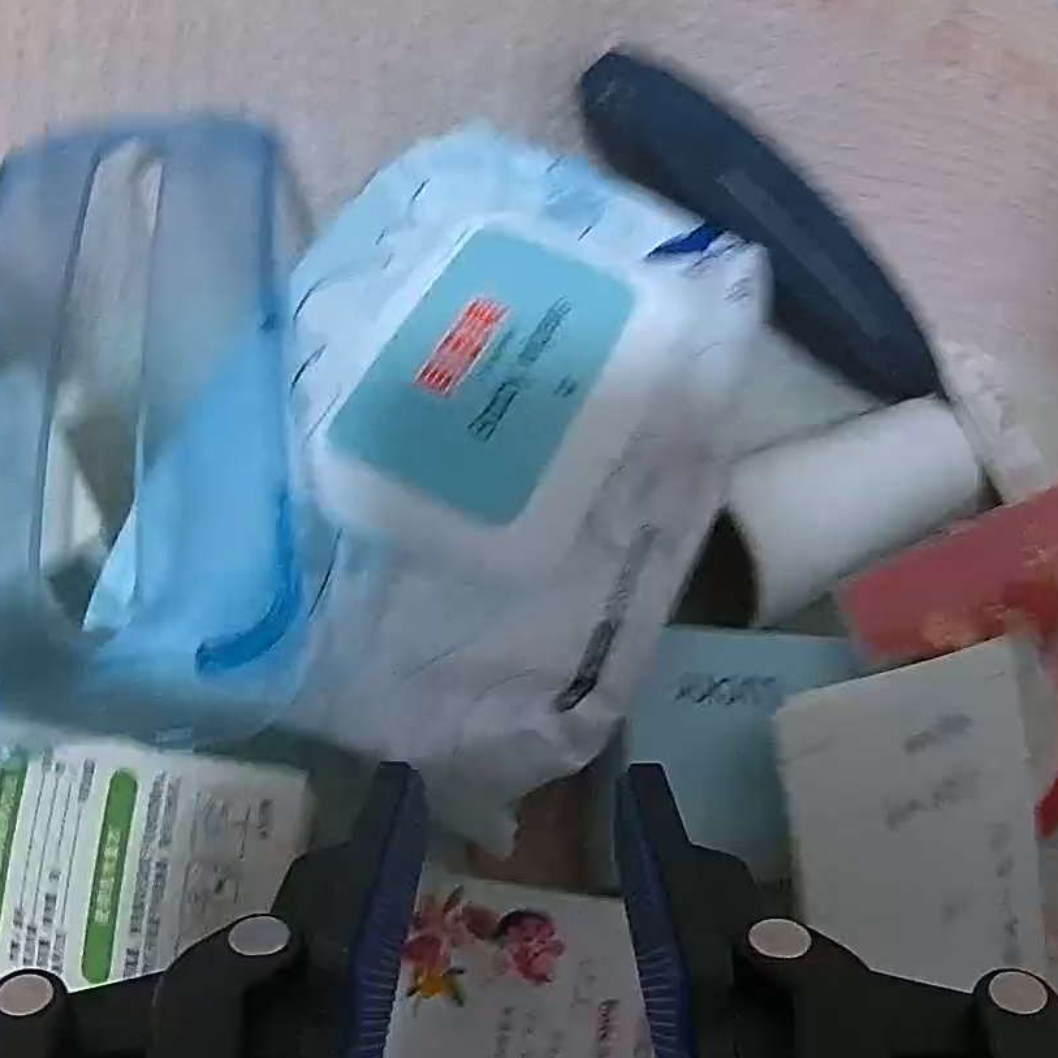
[request] Would you mind estimating how wide the wet-wipe pack at x=470, y=659 is (inches)?
[reply] 3.2
